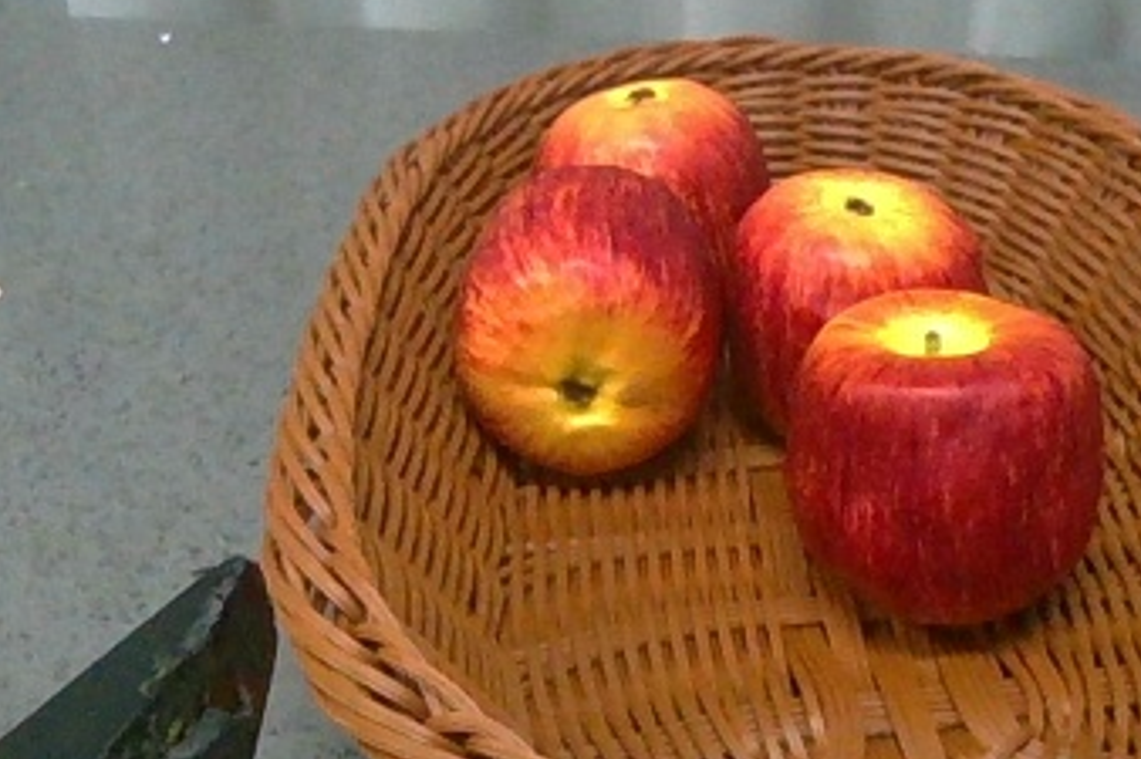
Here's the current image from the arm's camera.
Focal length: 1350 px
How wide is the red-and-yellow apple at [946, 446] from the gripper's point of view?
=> The physical width of the red-and-yellow apple at [946, 446] comes out to 0.064 meters.
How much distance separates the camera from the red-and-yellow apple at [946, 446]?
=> The z-distance from the camera to the red-and-yellow apple at [946, 446] is 0.261 meters.
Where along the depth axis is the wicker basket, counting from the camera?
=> Relative to the camera, the wicker basket sits at a depth of 0.276 meters.
